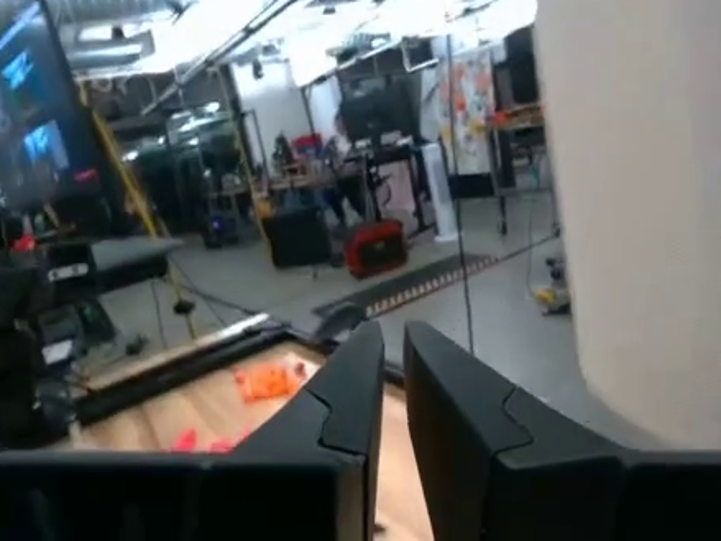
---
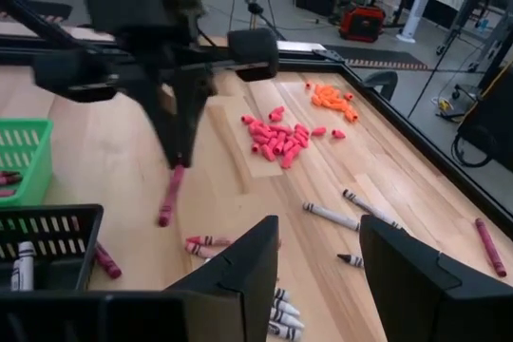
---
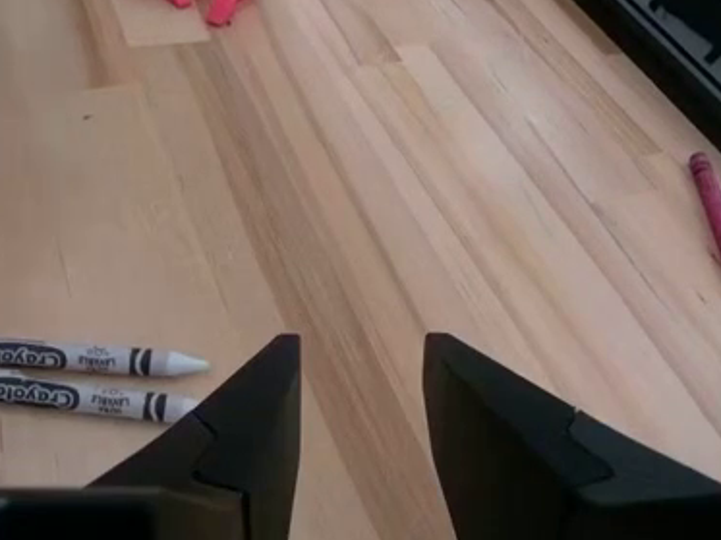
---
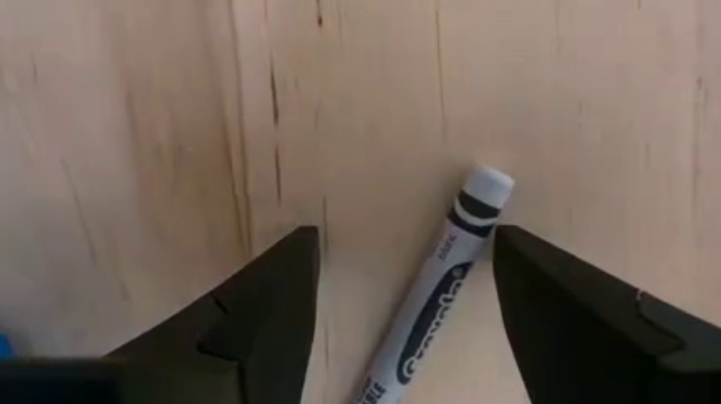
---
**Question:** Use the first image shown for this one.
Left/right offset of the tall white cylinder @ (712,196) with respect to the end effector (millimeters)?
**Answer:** right: 78 millimeters

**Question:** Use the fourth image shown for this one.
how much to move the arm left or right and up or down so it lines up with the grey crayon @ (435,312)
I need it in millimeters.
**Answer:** right: 4 millimeters / down: 13 millimeters

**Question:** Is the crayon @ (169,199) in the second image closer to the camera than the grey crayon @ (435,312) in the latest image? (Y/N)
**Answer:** N

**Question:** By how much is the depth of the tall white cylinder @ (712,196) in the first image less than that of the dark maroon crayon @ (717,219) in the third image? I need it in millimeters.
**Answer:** 175 millimeters

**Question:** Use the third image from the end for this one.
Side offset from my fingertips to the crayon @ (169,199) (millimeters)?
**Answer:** left: 145 millimeters

